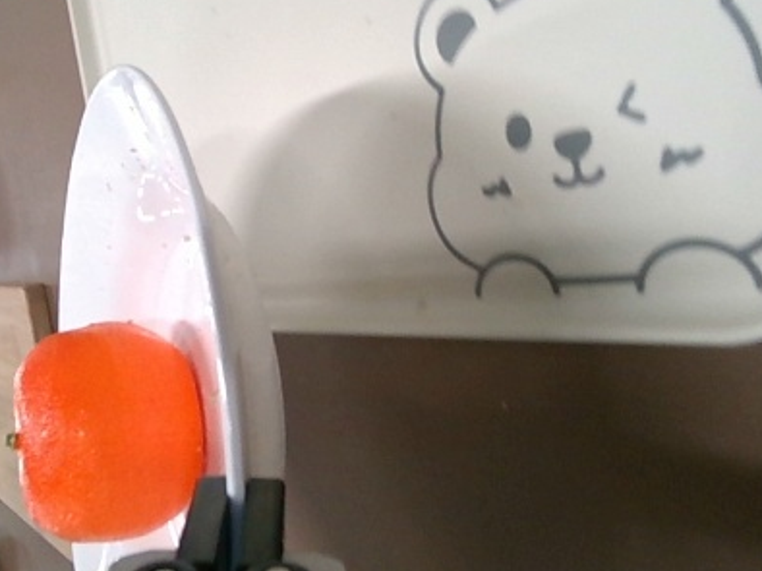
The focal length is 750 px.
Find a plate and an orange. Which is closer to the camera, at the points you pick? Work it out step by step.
Plate: pixel (153, 260), depth ~ 25.3 cm
Orange: pixel (105, 393), depth ~ 20.9 cm
Comparison: 20.9 < 25.3
Closer: orange
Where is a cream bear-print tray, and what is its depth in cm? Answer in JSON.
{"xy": [501, 57], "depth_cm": 22.2}
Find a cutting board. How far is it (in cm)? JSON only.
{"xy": [6, 316], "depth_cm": 65.7}
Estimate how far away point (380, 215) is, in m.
0.276
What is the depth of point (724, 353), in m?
0.187
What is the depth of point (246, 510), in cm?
14.4
